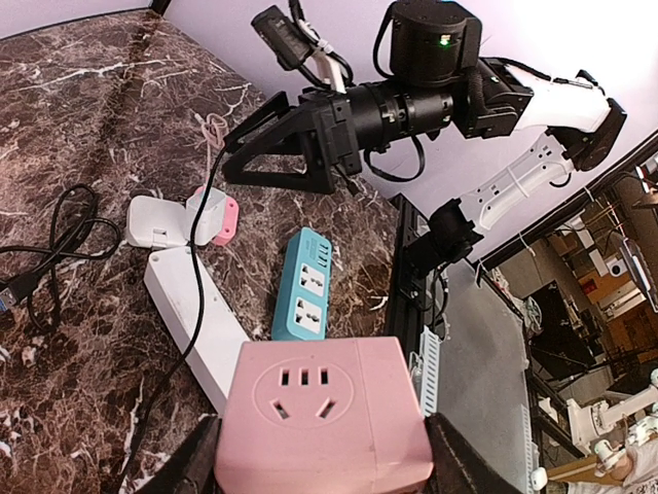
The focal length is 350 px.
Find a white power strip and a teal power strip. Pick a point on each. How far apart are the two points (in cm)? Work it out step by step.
White power strip: at (170, 280), depth ~ 28.5 cm
Teal power strip: at (302, 303), depth ~ 37.8 cm
Gap across the image ~ 11.5 cm
Depth gap = 37.8 - 28.5 = 9.3 cm
Distance = sqrt(gap across the image**2 + depth gap**2) = sqrt(11.5**2 + 9.3**2) = 14.8 cm
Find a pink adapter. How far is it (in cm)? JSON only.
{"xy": [323, 417], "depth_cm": 9.2}
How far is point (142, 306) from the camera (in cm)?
28.9
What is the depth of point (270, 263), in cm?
42.1
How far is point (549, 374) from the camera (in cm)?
292.2
